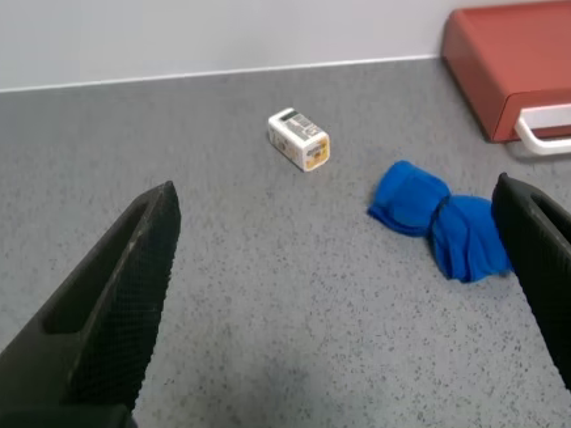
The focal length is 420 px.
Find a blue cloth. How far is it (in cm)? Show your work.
Position in the image: (417, 207)
Endpoints: (386, 172), (506, 270)
Apparent size = √((506 - 386)² + (270 - 172)²) = 155 px
Actual size ≈ 15.4 cm
Distance from the camera = focal length · actual size / apparent size = 420 · 15.4 / 155 = 41.7 cm
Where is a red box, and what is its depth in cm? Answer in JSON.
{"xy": [536, 54], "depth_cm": 54.5}
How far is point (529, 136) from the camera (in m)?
0.489
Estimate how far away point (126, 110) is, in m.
0.645
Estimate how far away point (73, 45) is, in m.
0.651
